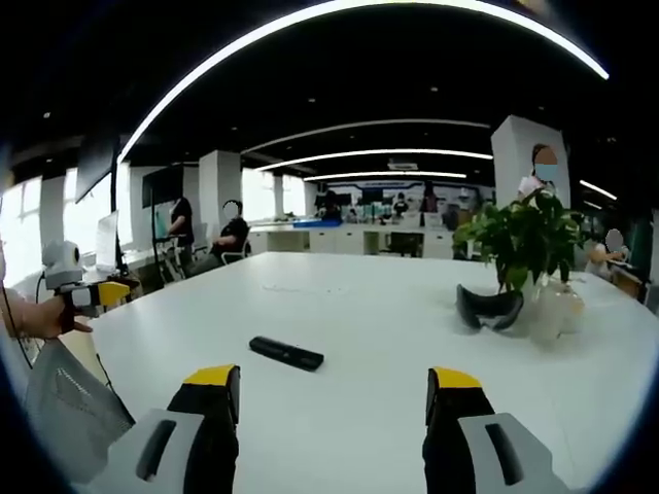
<question>The white table at (412, 309) is how far from the camera?</question>
<answer>~0.523 meters</answer>
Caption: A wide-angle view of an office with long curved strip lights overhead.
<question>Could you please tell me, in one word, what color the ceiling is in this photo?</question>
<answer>Black</answer>
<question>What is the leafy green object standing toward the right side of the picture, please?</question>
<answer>A leafy potted plant</answer>
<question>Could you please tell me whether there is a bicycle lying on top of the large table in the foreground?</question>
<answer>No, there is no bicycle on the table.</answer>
